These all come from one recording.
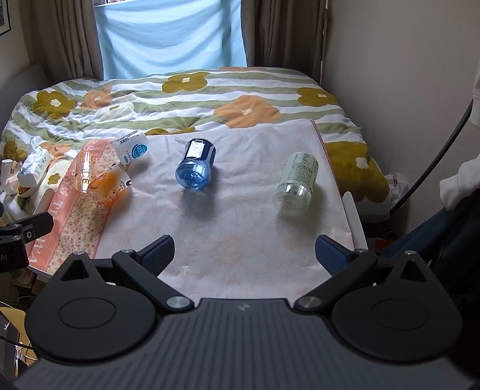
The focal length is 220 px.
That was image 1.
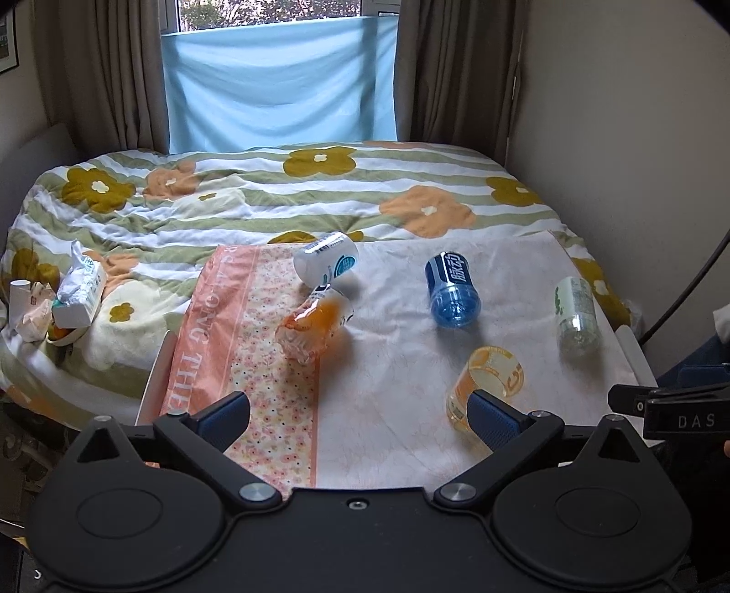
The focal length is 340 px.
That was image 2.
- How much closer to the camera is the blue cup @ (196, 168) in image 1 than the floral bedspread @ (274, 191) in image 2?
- 640mm.
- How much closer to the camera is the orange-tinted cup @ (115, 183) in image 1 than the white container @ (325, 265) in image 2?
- 71mm.
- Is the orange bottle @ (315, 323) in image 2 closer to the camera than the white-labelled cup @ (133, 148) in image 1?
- Yes.
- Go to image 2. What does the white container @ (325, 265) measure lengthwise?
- 90mm.
